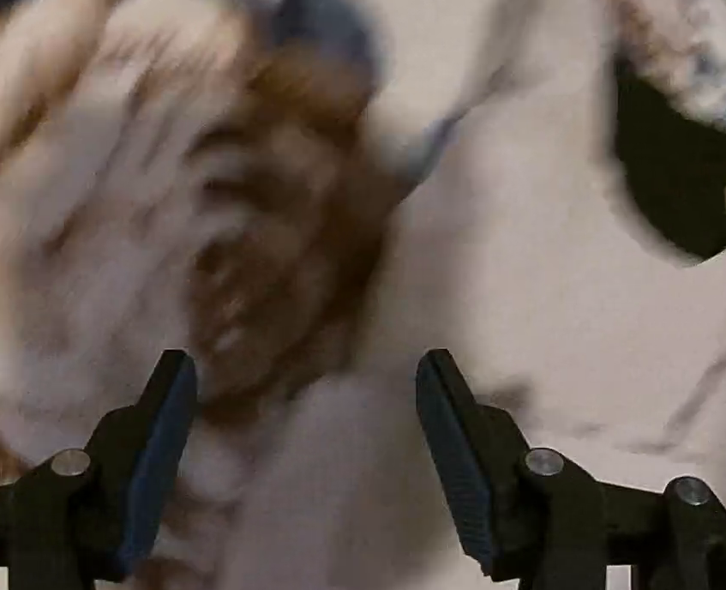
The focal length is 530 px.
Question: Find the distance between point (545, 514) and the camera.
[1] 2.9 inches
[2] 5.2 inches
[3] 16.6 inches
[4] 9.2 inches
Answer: [1] 2.9 inches

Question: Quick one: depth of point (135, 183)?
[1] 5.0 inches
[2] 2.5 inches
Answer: [1] 5.0 inches

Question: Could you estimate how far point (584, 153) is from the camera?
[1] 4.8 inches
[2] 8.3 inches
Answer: [2] 8.3 inches

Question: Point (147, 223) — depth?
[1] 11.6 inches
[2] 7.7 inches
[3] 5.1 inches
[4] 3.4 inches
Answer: [3] 5.1 inches

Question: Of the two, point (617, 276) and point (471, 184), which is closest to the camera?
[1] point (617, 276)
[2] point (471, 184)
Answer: [2] point (471, 184)

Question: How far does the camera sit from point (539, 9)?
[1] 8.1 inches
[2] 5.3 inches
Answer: [1] 8.1 inches

